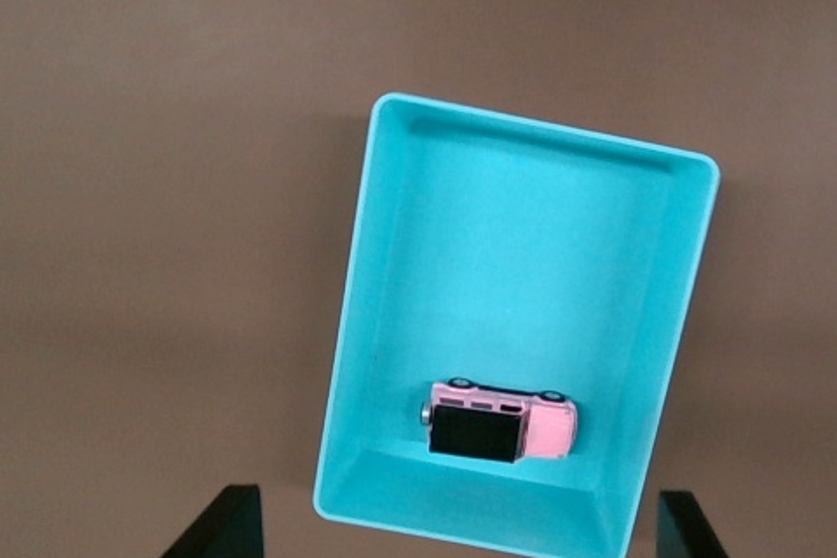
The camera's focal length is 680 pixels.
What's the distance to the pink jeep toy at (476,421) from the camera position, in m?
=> 0.531m
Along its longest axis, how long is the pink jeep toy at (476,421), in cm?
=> 12.4cm
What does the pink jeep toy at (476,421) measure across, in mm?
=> 58mm
